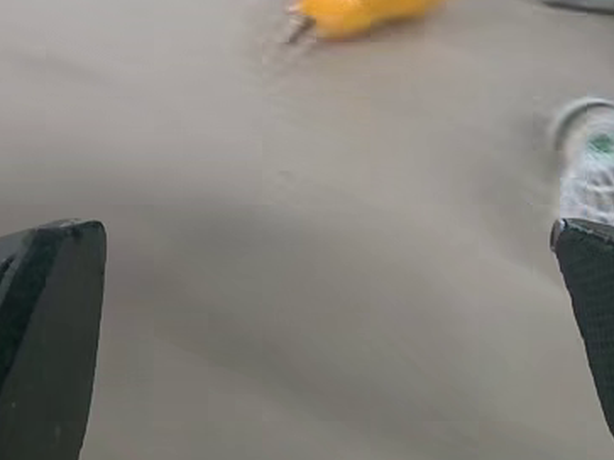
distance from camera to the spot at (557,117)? 25 centimetres
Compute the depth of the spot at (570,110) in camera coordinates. 25 centimetres
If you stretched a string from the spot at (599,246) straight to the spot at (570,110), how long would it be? 17 centimetres
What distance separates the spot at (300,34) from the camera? 32 centimetres
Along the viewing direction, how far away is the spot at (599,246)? 9 centimetres
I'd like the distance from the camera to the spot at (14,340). 6 centimetres
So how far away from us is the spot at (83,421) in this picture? 8 centimetres
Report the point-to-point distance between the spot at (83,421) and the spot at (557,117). 22 centimetres
